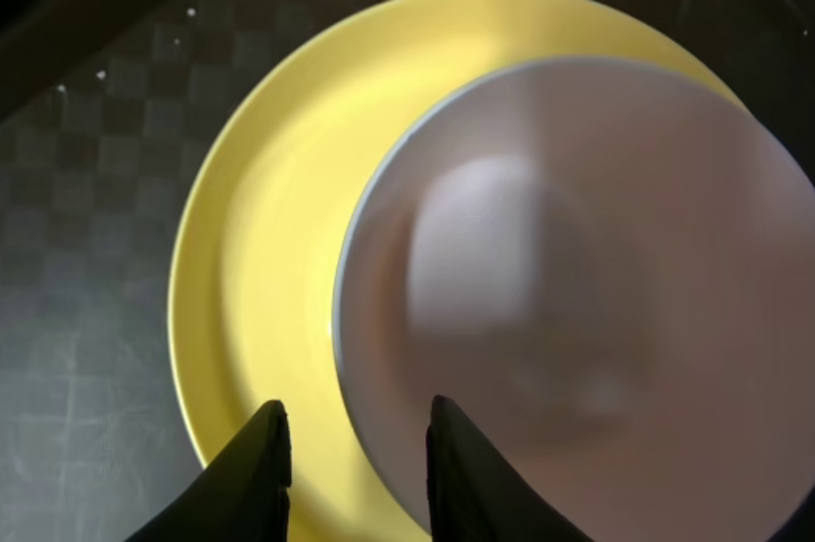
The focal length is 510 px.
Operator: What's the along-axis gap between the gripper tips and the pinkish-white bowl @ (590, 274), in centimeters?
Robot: 4.3
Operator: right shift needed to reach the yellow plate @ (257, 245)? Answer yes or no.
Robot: No
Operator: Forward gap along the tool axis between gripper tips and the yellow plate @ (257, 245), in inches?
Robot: 2.7
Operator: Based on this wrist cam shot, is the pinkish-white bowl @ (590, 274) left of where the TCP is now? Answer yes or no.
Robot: No
